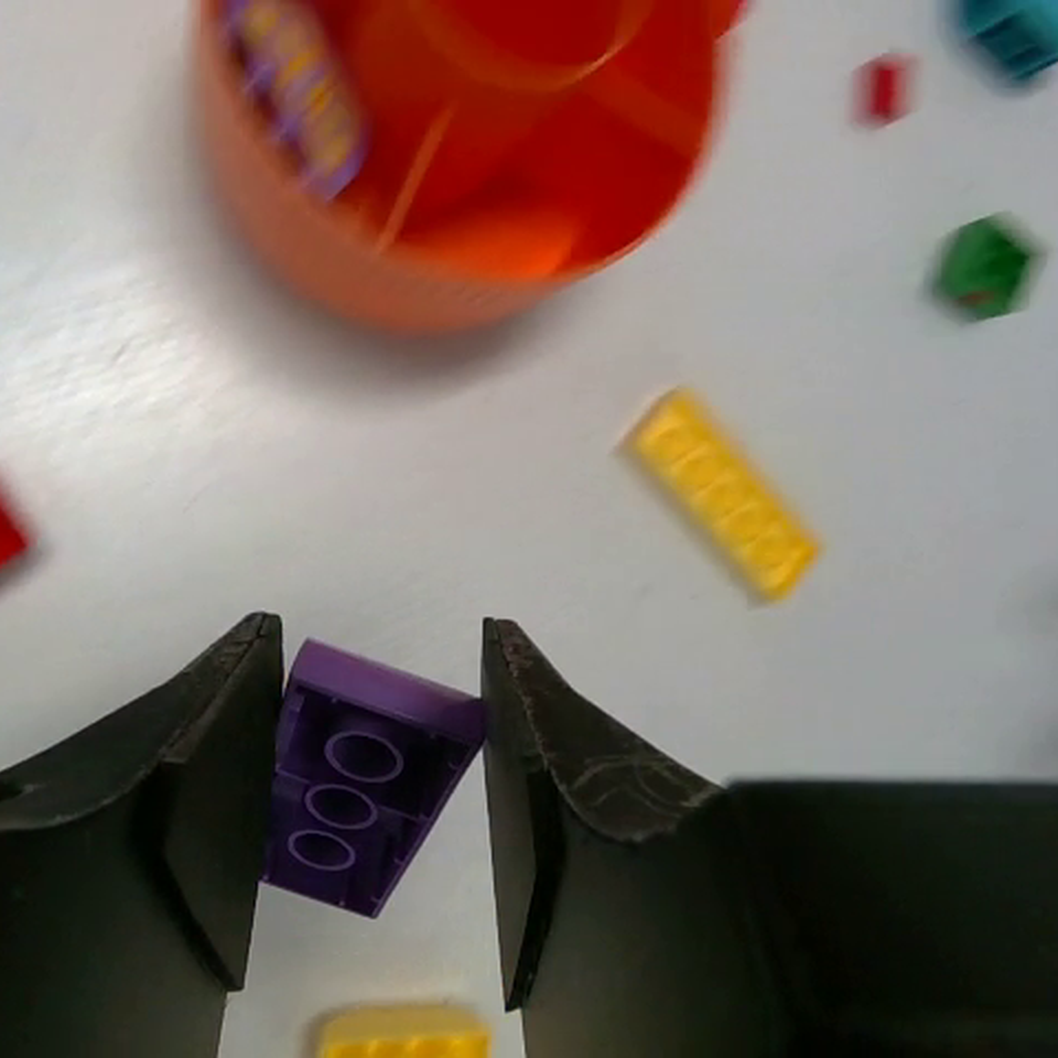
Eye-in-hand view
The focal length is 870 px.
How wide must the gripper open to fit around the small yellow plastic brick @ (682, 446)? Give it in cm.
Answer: 3.2 centimeters wide.
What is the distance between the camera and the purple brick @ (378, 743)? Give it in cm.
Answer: The depth is 14.9 centimeters.
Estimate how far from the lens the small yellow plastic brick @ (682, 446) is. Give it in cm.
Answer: 34.6 centimeters from the camera.
